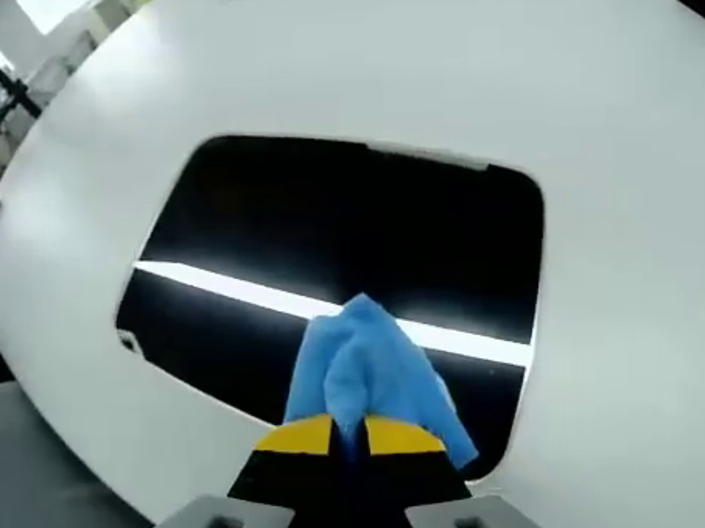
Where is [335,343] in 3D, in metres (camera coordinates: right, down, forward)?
(-0.006, 0.031, 0.126)

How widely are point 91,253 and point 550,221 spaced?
0.319 meters

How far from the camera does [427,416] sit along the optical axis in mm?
111

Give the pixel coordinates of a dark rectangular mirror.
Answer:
(346, 264)

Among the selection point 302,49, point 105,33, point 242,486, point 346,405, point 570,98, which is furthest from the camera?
point 105,33

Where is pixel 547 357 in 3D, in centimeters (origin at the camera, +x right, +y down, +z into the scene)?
(9.1, 4.2, 12.9)

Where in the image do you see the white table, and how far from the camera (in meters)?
(470, 61), 0.213 meters

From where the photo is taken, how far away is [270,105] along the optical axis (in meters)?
0.223

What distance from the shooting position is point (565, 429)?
11.4cm

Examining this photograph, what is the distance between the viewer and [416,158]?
6.99 inches

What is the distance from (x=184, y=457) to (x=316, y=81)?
10.52 inches

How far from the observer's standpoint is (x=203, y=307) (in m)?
0.162

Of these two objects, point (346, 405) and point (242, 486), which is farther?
point (346, 405)

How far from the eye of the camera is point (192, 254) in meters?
0.177

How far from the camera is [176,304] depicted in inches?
6.52

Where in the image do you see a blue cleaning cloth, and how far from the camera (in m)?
(364,365), 0.117 m

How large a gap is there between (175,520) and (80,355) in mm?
196

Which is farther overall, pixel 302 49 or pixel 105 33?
pixel 105 33

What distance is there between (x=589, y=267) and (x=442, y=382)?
3.97 inches

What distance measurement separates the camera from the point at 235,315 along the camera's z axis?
0.517 feet
